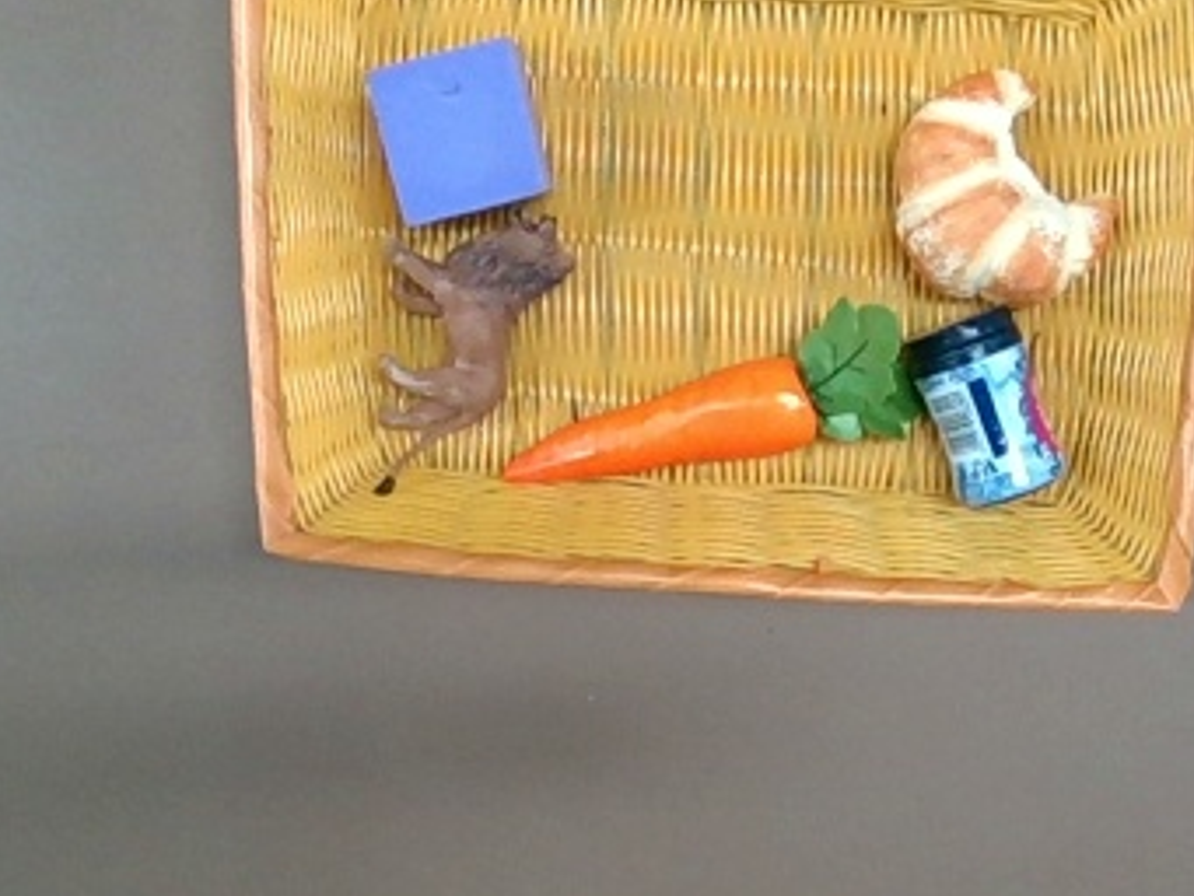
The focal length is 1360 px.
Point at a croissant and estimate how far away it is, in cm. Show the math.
Position in the image: (985, 229)
Endpoints: (923, 105), (1054, 295)
Span in the image = √((1054 - 923)² + (295 - 105)²) = 231 px
Real span ≈ 9.7 cm
Distance from the camera = focal length × real span / span in the image = 1360 × 9.7 / 231 = 57.1 cm
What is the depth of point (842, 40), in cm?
58.3
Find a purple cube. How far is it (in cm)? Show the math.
Position in the image: (456, 117)
Endpoints: (439, 52), (478, 212)
Span in the image = √((478 - 439)² + (212 - 52)²) = 165 px
Real span ≈ 6.4 cm
Distance from the camera = focal length × real span / span in the image = 1360 × 6.4 / 165 = 52.8 cm
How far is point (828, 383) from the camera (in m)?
0.578
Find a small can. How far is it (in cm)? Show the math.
Position in the image: (968, 369)
Endpoints: (954, 323), (1019, 496)
Span in the image = √((1019 - 954)² + (496 - 323)²) = 185 px
Real span ≈ 7.8 cm
Distance from the camera = focal length × real span / span in the image = 1360 × 7.8 / 185 = 57.3 cm
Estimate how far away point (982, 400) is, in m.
0.570
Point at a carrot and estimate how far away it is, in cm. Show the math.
Position in the image: (751, 411)
Endpoints: (504, 471), (810, 395)
Span in the image = √((810 - 504)² + (471 - 395)²) = 315 px
Real span ≈ 14.2 cm
Distance from the camera = focal length × real span / span in the image = 1360 × 14.2 / 315 = 61.3 cm
